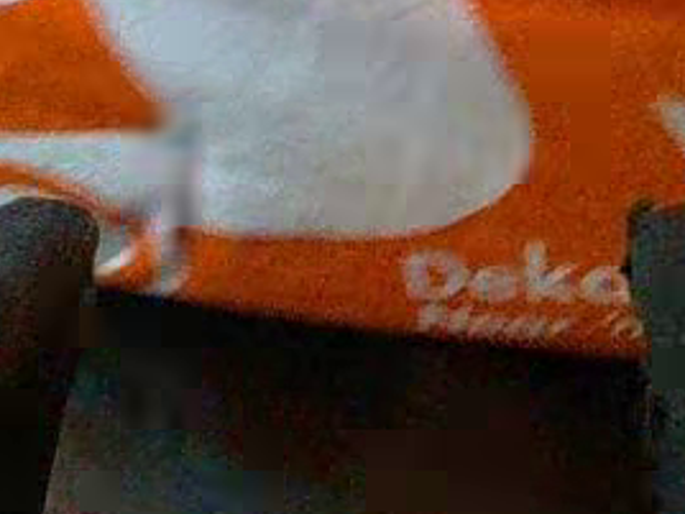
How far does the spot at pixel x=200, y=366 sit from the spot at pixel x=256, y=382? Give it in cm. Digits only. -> 1.6
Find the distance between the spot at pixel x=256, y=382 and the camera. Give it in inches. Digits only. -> 11.5
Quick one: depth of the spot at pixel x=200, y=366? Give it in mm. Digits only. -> 292
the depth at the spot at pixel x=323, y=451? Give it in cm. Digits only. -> 28.5
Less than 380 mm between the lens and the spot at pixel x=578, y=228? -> yes
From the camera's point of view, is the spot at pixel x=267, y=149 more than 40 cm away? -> no
